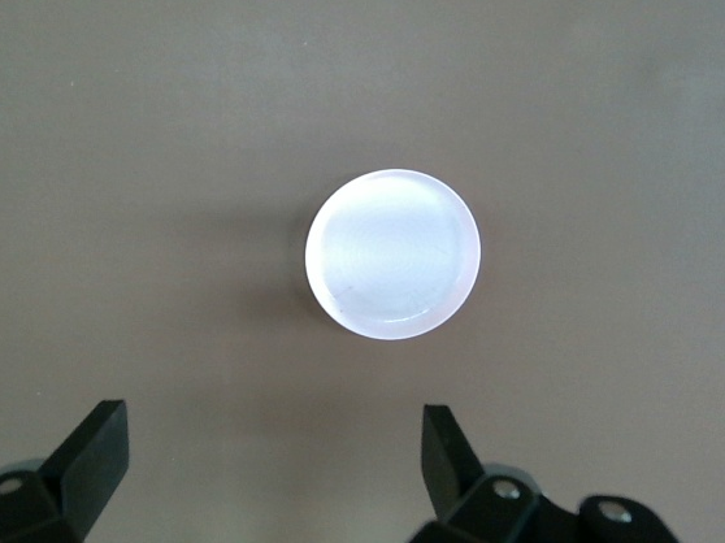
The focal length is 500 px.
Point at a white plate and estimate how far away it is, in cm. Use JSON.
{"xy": [394, 238], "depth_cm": 54.5}
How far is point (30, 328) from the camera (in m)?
0.561
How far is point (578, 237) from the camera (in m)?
0.549
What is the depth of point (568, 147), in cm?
53.0
